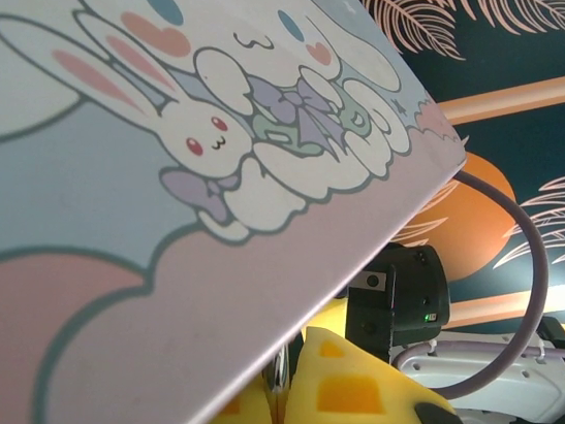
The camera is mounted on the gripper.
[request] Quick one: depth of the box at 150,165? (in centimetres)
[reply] 6
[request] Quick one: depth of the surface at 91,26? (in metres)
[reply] 0.07
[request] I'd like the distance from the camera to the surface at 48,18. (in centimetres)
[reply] 6
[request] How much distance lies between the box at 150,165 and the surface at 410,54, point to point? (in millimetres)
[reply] 726
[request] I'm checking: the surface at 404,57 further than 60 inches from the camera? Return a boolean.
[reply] False
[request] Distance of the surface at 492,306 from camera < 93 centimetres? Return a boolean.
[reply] True
